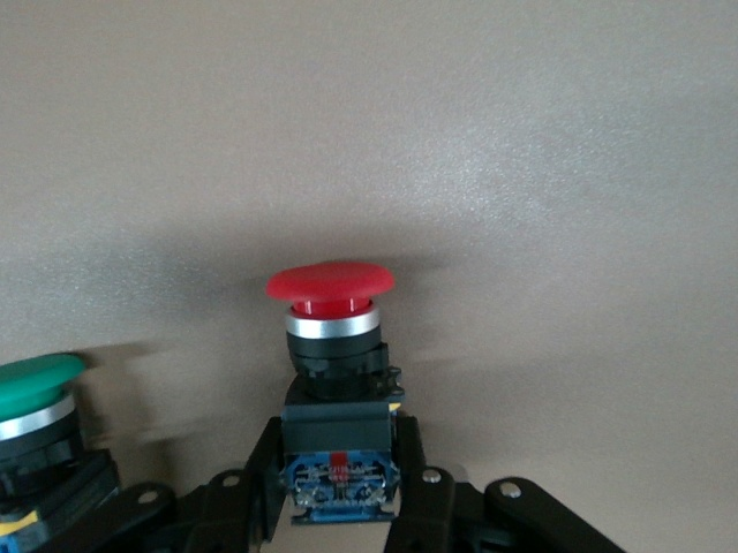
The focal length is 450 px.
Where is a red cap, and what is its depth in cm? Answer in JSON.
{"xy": [334, 288], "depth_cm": 13.3}
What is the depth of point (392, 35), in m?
0.148
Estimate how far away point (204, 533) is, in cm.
8.9
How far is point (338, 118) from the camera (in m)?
0.152
